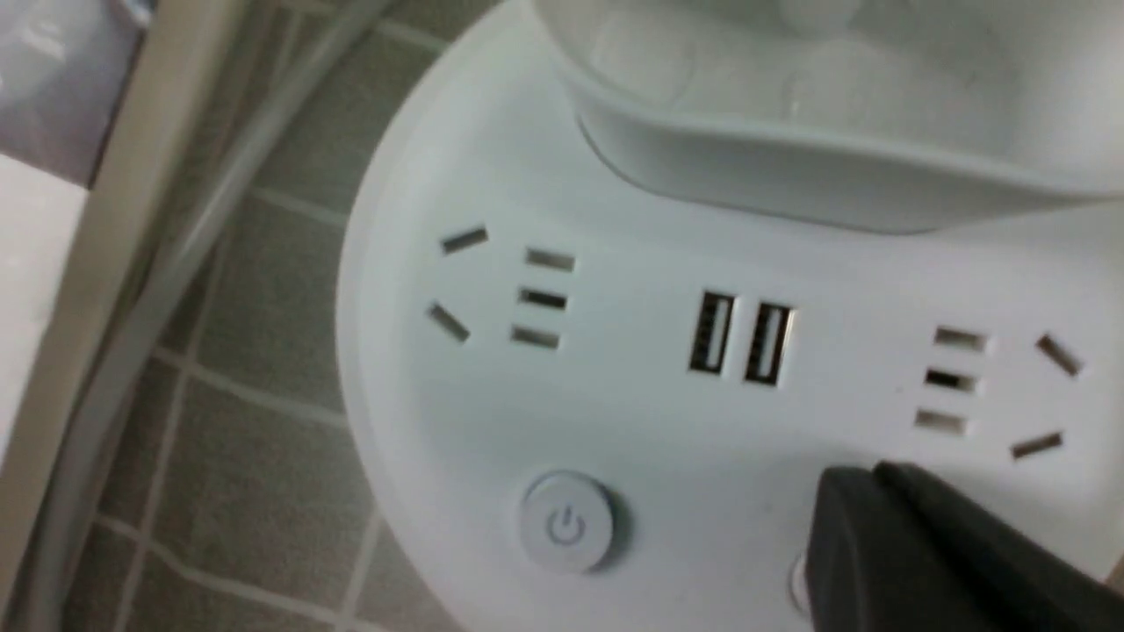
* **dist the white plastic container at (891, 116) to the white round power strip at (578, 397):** 3 inches
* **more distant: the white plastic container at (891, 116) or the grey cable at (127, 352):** The grey cable
